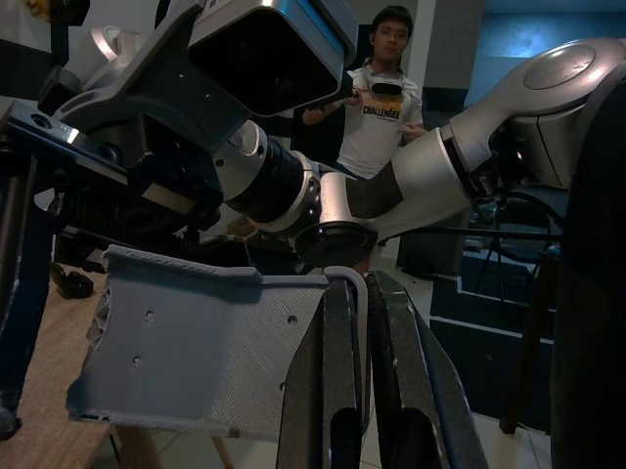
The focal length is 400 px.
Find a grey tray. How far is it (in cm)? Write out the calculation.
Location: (197, 341)
Opposite edges: (211, 434), (227, 268)
Apparent span = sqrt((227 - 211)^2 + (434 - 268)^2) = 167 px
Actual span ≈ 4.9 cm
Distance from the camera = focal length * actual span / apparent span = 400 * 4.9 / 167 = 11.7 cm
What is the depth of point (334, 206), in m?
0.324
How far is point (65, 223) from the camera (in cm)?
12.6
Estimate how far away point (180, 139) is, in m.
0.157
